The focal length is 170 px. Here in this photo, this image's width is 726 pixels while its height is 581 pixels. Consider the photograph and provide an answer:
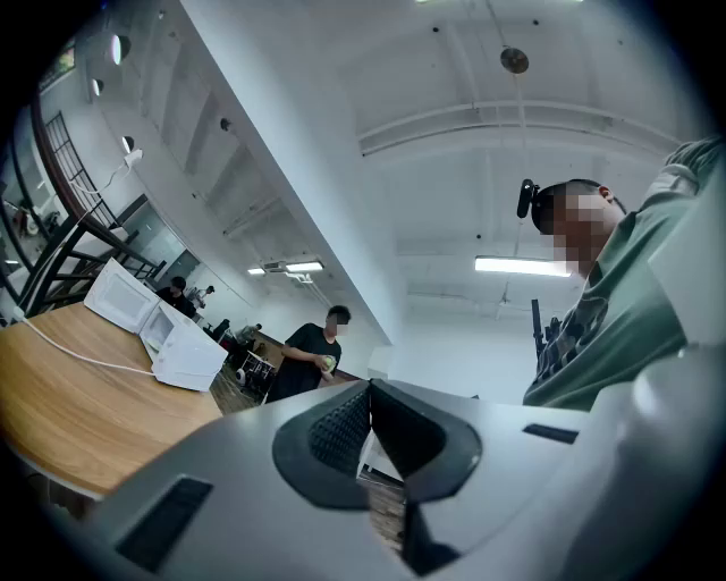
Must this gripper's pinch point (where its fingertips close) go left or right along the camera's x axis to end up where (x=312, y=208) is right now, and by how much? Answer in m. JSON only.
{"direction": "left", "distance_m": 0.456}

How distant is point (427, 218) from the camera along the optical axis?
2237 mm

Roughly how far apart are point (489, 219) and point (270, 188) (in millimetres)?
3788

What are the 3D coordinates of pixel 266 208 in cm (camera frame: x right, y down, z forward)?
(-214.6, -188.2, 314.5)

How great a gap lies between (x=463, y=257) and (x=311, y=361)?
7.925ft

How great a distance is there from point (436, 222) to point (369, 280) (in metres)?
1.277

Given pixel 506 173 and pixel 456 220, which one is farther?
pixel 456 220

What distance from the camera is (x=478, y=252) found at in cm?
226.2

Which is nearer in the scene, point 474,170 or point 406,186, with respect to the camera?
point 474,170

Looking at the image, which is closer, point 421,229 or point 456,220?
point 456,220

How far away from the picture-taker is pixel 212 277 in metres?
4.499

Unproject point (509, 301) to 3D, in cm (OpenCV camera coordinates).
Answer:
(226.1, 8.5, 224.4)

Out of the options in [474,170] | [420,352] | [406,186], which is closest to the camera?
[474,170]

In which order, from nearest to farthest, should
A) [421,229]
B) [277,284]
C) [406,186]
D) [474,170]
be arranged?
[474,170] < [406,186] < [421,229] < [277,284]

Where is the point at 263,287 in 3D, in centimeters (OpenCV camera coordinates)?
(-389.9, -31.1, 597.5)

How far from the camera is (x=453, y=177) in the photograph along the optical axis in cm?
166.7

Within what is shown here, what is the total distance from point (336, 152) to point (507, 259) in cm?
214.2

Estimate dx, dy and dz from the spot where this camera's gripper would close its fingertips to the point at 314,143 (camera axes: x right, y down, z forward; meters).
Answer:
(-0.475, -1.442, 1.116)

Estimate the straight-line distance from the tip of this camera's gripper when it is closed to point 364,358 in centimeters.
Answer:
341.5

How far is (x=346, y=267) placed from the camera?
1742 millimetres

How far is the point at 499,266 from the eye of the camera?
5.383 feet

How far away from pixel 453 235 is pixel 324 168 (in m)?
1.898

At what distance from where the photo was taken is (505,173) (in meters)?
1.343

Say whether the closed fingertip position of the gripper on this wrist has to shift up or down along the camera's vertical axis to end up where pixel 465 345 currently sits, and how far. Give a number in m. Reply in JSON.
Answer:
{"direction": "down", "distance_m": 0.765}

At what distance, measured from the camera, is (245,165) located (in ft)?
8.190

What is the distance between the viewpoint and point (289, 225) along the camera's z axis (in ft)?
11.202

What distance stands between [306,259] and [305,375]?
10.459 ft
